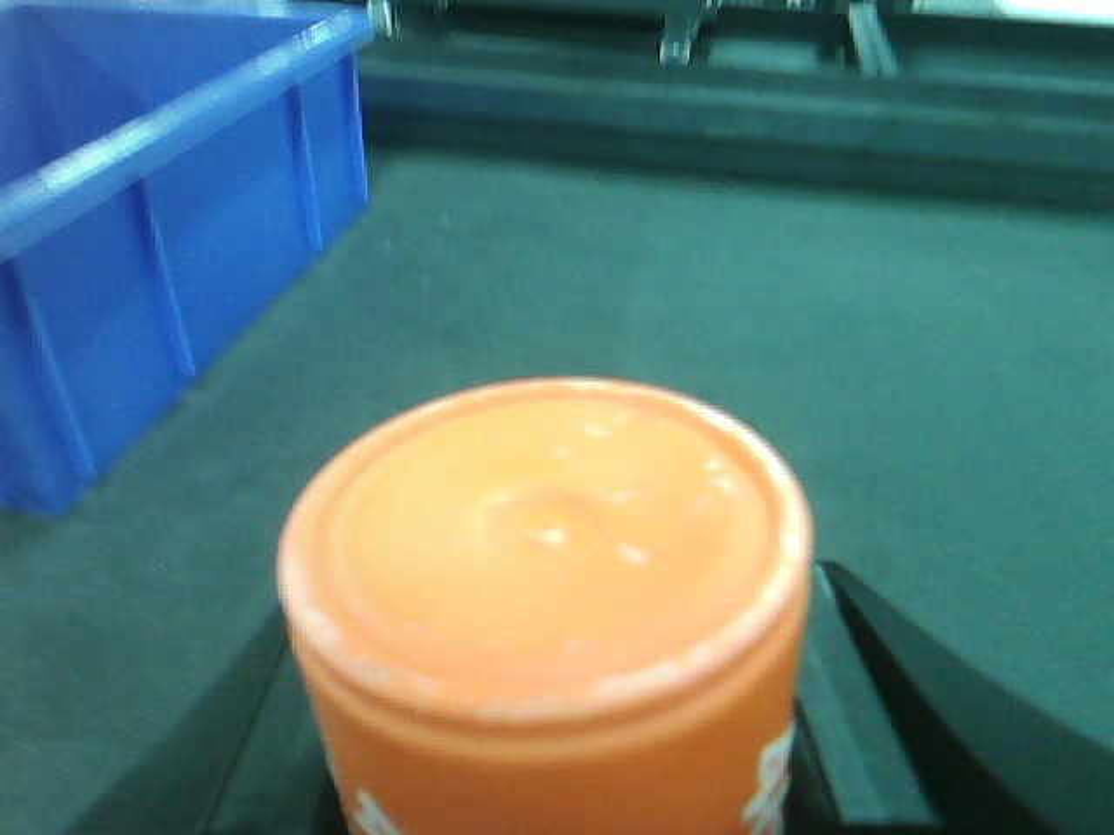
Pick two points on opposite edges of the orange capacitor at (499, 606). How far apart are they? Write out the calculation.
Real size ≈ 4.5 cm
Edge pixels: (284, 606), (808, 606)
Size in pixels = 808 - 284 = 524 px
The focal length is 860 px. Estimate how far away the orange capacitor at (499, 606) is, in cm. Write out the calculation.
Depth = focal length × real size / size in pixels = 860 × 4.5 / 524 = 7.4 cm
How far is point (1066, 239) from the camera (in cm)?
77.3
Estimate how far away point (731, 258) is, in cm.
73.5
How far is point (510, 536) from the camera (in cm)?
8.0
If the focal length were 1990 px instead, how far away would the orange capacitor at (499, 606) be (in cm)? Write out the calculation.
Depth = focal length × real size / size in pixels = 1990 × 4.5 / 524 = 17.1 cm
